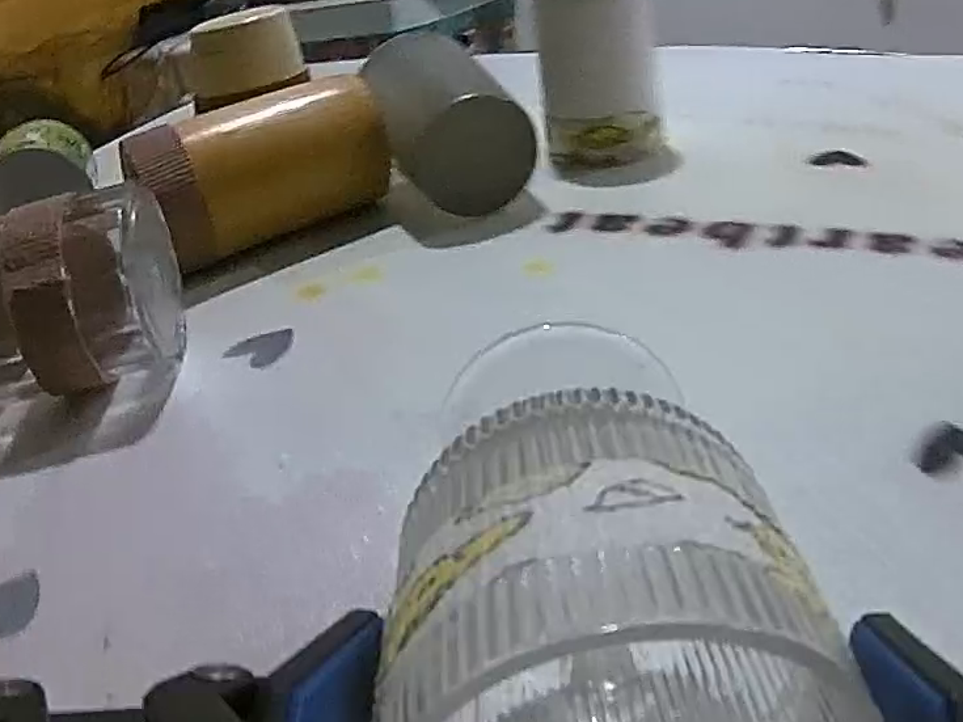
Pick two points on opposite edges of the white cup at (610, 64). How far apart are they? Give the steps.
Physical span ≈ 6.1 cm
Opposite edges: (538, 74), (654, 59)
Span in the image = √((654 − 538)² + (74 − 59)²) = 117 px
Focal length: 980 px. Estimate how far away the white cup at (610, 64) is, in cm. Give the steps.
Distance from the camera = focal length × physical span / span in the image = 980 × 6.1 / 117 = 51.1 cm
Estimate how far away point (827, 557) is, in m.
0.237
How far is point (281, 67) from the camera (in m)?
0.484
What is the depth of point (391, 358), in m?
0.348
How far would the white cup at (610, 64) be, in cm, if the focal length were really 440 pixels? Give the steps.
Distance from the camera = focal length × physical span / span in the image = 440 × 6.1 / 117 = 22.9 cm
